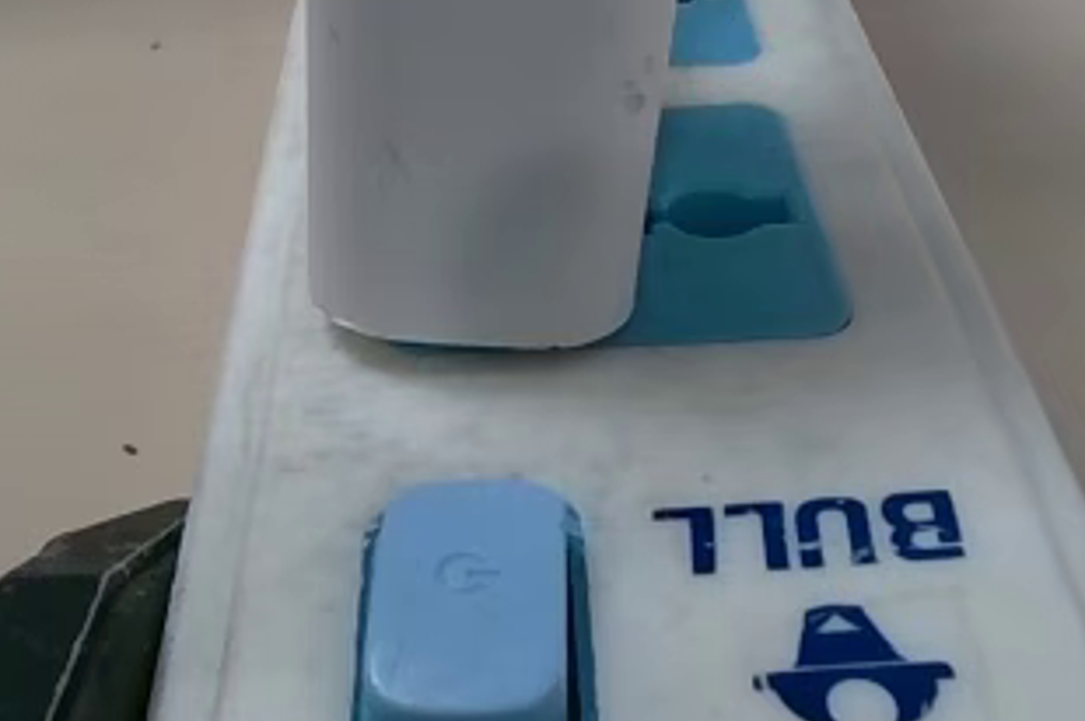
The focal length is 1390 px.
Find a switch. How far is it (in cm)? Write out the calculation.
Location: (463, 652)
Endpoints: (365, 624), (568, 624)
Apparent span = 568 − 365 = 203 px
Physical span ≈ 1.0 cm
Depth = focal length × physical span ÷ apparent span = 1390 × 1.0 ÷ 203 = 6.8 cm
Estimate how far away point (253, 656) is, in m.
0.07
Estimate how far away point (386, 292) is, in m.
0.09
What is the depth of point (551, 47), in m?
0.08
